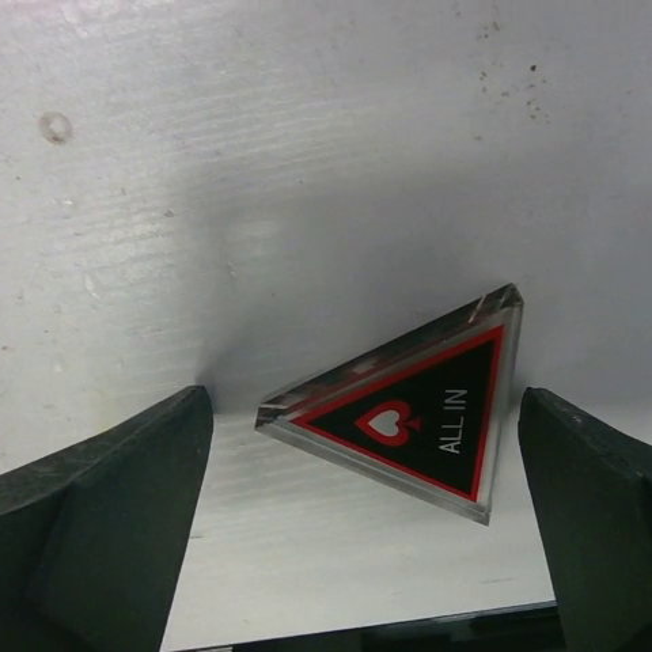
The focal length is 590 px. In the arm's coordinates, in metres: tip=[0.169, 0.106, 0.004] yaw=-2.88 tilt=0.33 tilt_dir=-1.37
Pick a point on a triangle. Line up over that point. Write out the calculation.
Triangle: pixel (398, 414)
Where the gripper would land: (363, 397)
Offset right in the picture ~ 0.009 m
Offset up in the picture ~ -0.002 m
Picture right, in the arm's axes = (cos(yaw), sin(yaw)) = (cos(-2.88), sin(-2.88)) = (-0.966, -0.259)
Picture up, in the arm's axes = (-sin(yaw), cos(yaw)) = (0.259, -0.966)
Move = offset right * picture right + offset up * picture up = 0.009 * (-0.966, -0.259) + (-0.002) * (0.259, -0.966) = (-0.009, 0.000) m
New position = tip + move = (0.169, 0.106) + (-0.009, 0.000) = (0.160, 0.106) m
Distance to move = sqrt((-0.009)**2 + 0.000**2) = 0.009 m
Lined up to begin with (within 0.02 m)? 0.009 < 0.02, so yes
